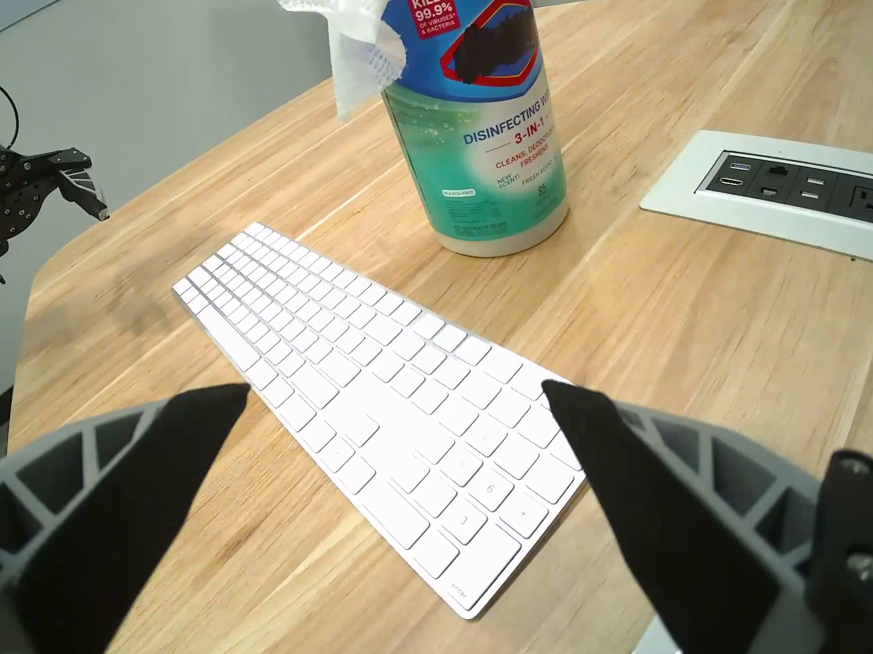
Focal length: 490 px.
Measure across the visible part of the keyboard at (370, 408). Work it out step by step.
Physical size ≈ 11.4 cm
Opposite edges: (313, 461), (459, 327)
Size in pixels = √((459 − 313)² + (461 − 327)²) = 198 px
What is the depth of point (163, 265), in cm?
54.5
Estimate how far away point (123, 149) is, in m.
1.830
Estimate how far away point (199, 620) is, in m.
0.211
